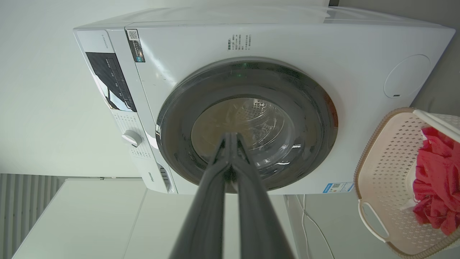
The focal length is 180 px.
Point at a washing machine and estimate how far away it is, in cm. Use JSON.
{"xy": [289, 75], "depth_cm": 36.4}
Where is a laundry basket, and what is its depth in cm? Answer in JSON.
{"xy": [415, 241], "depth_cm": 38.6}
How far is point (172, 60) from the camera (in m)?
0.384
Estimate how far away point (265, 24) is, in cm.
34.3
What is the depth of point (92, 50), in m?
0.380
